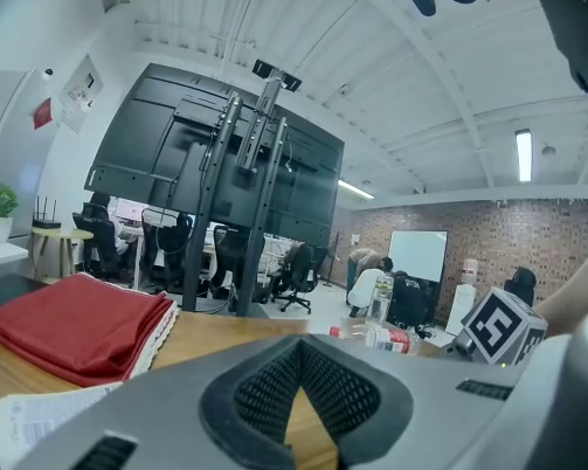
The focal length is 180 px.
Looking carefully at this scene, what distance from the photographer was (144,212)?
1.457 meters

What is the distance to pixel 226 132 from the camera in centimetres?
61.9

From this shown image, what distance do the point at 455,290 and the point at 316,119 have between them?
13.373 feet

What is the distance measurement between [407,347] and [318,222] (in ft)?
2.364

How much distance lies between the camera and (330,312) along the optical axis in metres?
2.786

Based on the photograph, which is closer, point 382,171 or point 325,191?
point 325,191

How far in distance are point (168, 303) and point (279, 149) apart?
0.688m

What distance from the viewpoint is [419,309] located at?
2051mm

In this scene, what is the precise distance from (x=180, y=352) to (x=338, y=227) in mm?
6073

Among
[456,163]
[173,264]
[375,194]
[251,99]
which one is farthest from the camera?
[375,194]

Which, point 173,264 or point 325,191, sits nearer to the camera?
point 325,191

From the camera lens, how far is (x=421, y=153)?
2637 mm

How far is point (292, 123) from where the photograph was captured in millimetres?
907

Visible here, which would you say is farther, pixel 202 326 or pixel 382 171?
pixel 382 171

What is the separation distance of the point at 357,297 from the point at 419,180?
3.175 metres

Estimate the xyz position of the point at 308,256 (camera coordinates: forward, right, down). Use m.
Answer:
(2.634, 0.211, 0.326)

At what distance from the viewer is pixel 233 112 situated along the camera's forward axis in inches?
24.68

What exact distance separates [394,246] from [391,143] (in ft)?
6.834

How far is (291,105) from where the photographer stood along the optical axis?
2165mm

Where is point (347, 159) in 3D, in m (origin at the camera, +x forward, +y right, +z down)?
(3.603, 1.158, -1.653)

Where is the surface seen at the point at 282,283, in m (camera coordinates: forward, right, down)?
(3.231, -0.223, 0.912)

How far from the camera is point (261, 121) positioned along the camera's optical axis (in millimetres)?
719

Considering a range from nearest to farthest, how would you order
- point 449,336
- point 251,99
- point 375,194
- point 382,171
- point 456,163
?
point 251,99 < point 449,336 < point 456,163 < point 382,171 < point 375,194
